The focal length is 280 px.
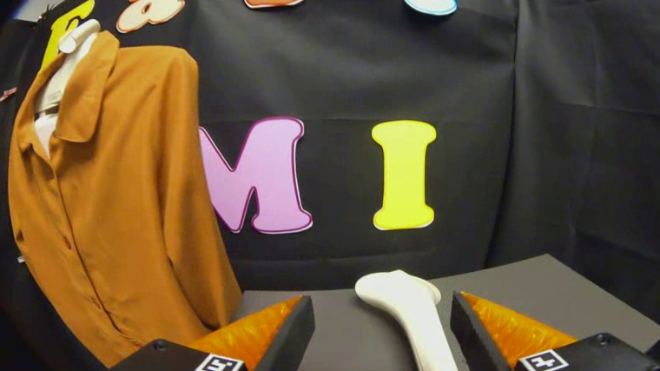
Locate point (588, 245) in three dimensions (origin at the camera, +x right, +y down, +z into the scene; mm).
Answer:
(707, 205, 534)

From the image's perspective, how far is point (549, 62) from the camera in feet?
1.95

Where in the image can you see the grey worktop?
(342,367)

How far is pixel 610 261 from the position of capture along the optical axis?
0.45 metres

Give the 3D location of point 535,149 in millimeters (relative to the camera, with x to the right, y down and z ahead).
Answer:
(620, -125, 698)

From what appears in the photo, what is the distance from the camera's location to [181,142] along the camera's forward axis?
25.2cm

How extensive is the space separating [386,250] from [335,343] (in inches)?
20.81

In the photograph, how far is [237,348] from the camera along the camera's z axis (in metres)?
0.09

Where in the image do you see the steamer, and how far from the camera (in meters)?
[420,346], 0.206 meters

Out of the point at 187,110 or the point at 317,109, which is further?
the point at 317,109

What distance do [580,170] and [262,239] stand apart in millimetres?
898

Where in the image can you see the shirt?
(112, 202)

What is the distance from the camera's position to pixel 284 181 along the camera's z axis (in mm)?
691

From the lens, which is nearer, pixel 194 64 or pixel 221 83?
pixel 194 64

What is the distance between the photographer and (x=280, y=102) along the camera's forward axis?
65.6cm

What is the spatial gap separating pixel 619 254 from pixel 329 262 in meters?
0.81

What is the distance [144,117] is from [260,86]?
0.45 metres

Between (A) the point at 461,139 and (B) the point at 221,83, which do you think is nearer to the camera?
(B) the point at 221,83

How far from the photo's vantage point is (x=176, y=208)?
25.0 cm

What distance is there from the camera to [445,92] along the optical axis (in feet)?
2.31
